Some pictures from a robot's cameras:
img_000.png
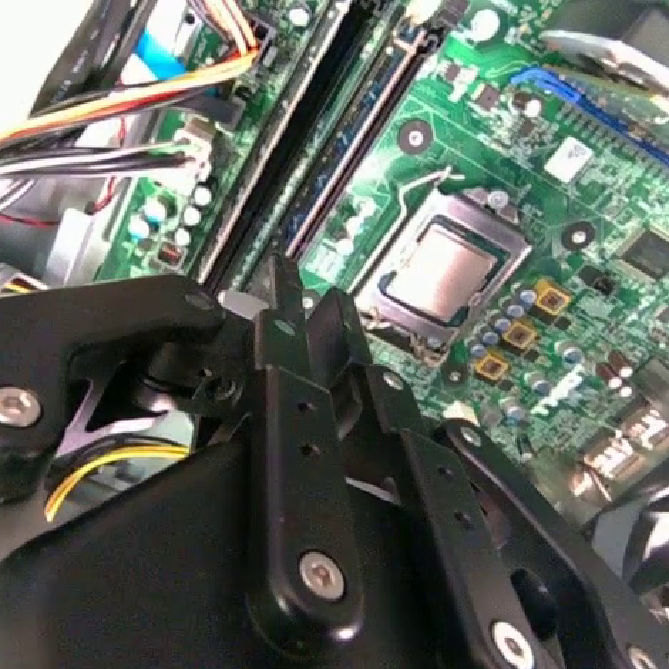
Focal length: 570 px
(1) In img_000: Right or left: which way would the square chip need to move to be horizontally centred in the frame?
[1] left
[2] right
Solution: [1] left
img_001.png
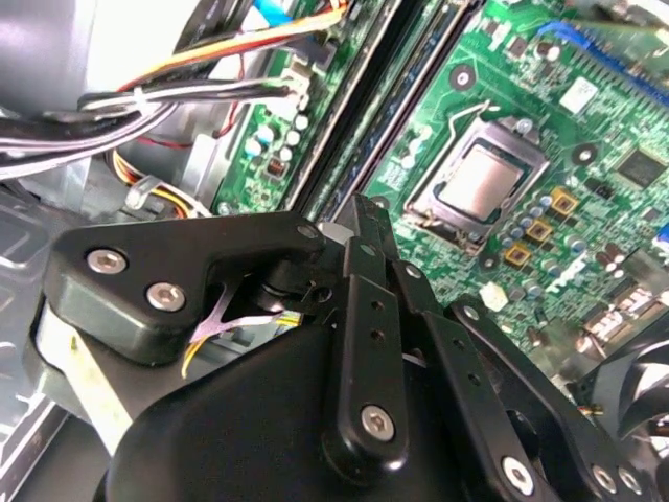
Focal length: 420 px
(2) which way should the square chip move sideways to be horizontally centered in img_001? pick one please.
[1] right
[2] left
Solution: [2] left
